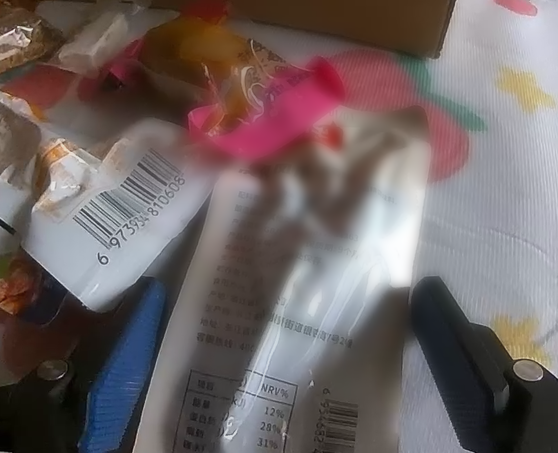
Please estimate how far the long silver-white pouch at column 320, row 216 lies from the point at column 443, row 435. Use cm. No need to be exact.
7 cm
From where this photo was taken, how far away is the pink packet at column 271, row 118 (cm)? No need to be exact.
15 cm
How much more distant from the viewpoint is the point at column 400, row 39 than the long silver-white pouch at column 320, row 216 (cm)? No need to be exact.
5 cm
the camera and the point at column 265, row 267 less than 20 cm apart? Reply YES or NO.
YES
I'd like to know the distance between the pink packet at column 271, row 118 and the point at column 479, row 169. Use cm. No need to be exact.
8 cm
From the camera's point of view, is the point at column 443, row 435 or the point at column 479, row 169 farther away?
the point at column 479, row 169
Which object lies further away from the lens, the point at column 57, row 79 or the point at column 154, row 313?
the point at column 57, row 79
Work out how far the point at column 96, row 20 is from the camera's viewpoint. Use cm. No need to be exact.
19 cm
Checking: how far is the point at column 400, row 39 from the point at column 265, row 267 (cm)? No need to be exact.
13 cm
